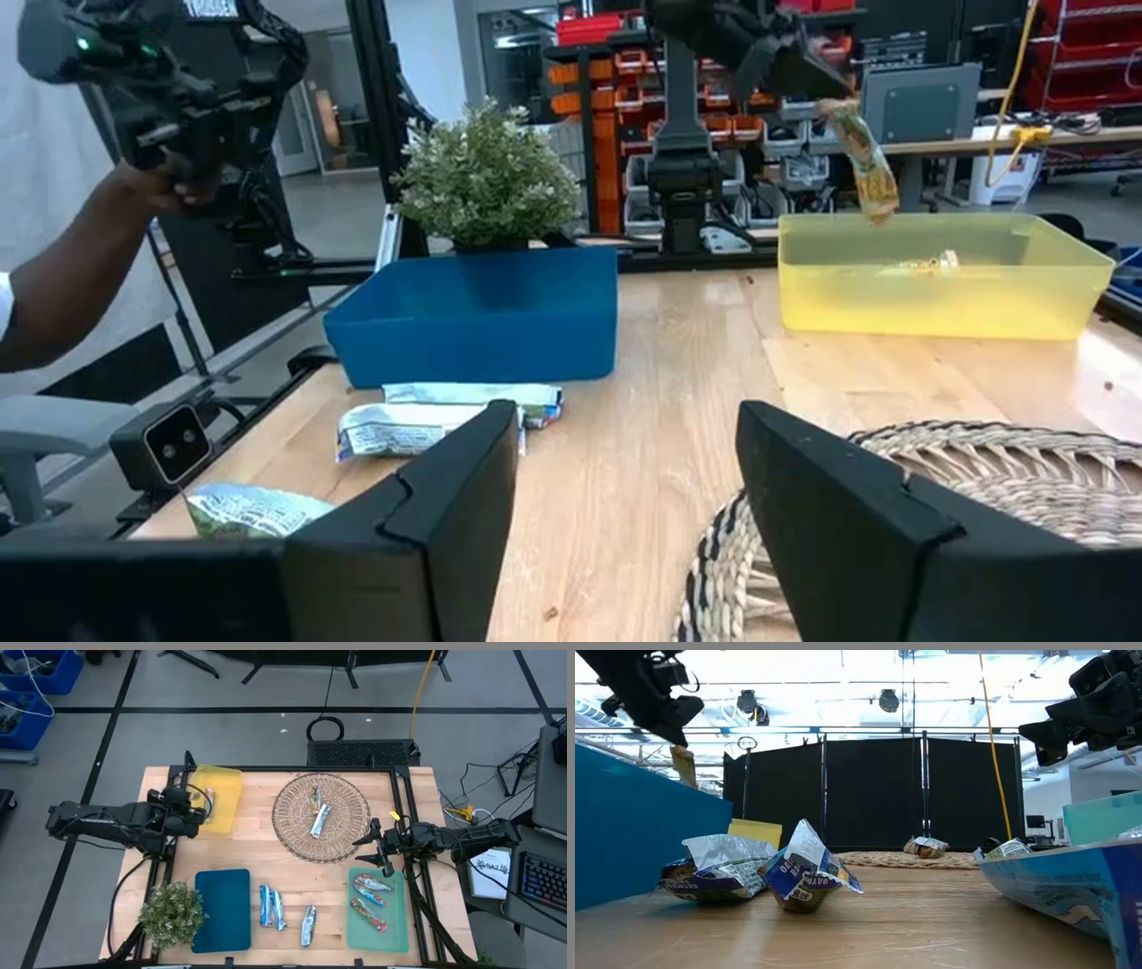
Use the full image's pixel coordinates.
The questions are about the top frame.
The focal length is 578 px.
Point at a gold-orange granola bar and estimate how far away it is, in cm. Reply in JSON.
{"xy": [870, 165], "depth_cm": 56.4}
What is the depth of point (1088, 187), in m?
3.726
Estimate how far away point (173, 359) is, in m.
2.455
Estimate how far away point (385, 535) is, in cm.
5.8
